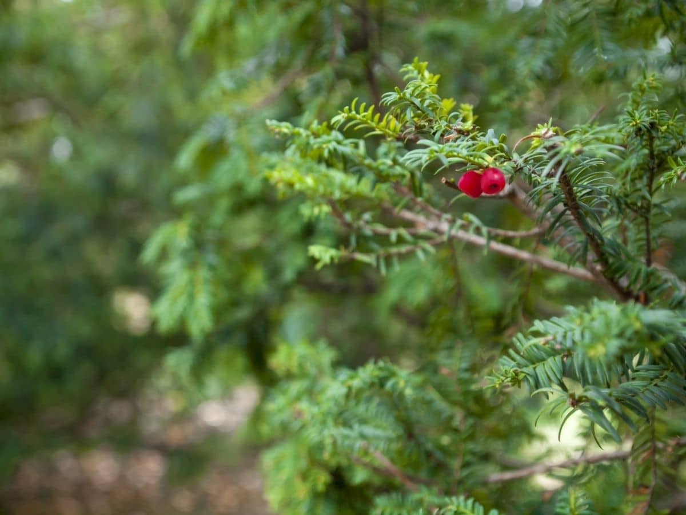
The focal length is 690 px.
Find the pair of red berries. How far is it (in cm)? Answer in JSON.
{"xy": [481, 182], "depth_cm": 24.7}
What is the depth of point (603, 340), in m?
0.212
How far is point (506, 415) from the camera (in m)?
0.368
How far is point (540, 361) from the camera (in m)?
0.245
